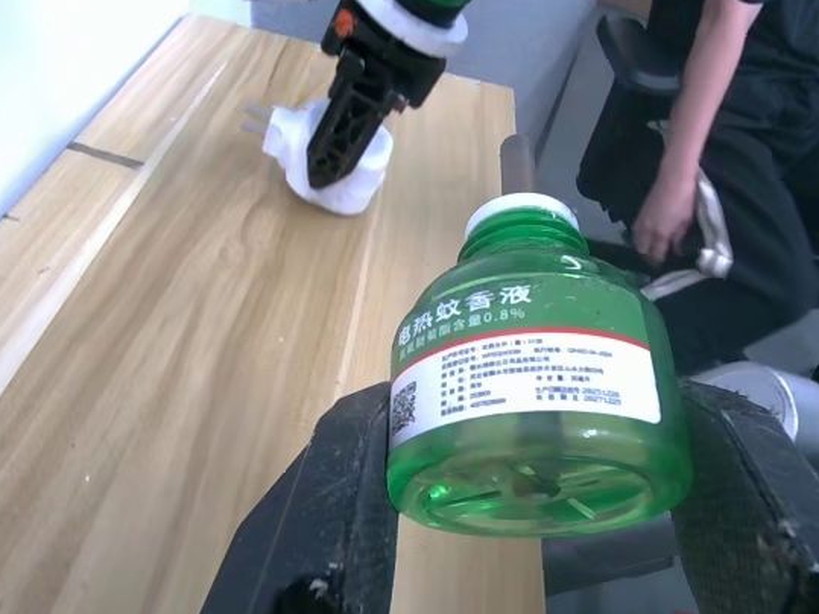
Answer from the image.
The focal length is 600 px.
the green bottle breadth ... 38 mm
the green bottle measured length ... 57 mm
the white cap at (526,199) depth (from camera) ... 105 mm
